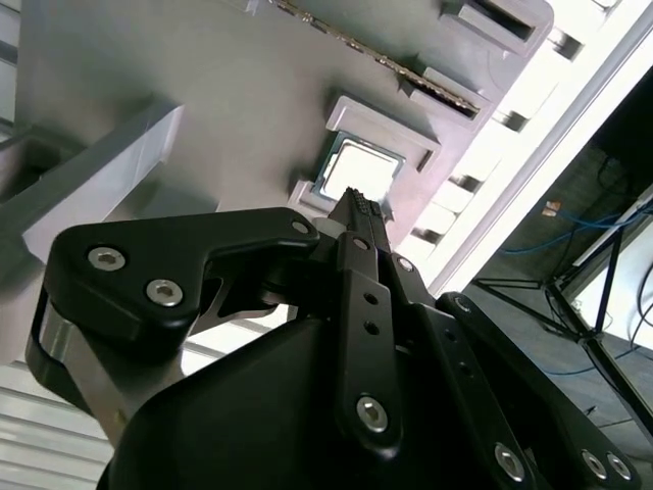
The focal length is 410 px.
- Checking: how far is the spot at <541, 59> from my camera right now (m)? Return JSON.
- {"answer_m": 0.196}
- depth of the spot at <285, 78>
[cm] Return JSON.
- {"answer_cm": 19.5}
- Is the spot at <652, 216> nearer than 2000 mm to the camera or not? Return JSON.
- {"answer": true}
